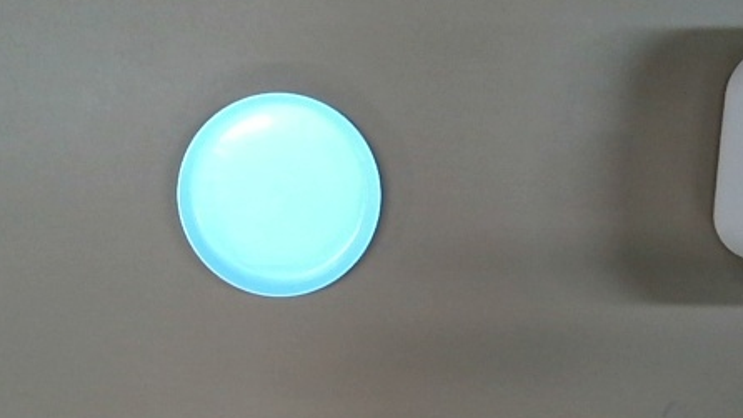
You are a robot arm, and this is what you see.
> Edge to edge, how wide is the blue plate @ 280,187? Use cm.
18.4 cm
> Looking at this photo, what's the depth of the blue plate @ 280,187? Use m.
0.598 m
